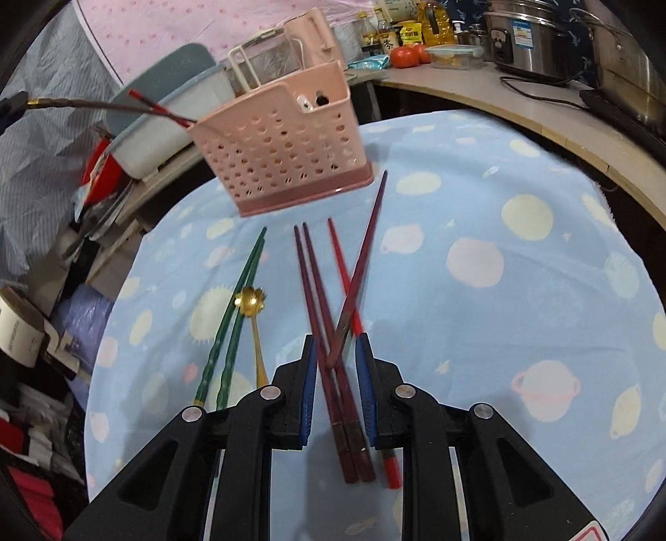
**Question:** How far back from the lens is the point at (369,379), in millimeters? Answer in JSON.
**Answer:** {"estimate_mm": 87}

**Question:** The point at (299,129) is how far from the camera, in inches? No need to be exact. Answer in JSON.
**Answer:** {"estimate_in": 9}

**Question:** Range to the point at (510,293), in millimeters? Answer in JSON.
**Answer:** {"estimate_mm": 154}

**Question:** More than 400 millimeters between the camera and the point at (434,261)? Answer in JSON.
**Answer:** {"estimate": false}

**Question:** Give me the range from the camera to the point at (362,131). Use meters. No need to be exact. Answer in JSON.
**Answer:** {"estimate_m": 0.39}

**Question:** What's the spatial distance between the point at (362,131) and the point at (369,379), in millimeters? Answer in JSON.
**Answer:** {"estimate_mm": 425}

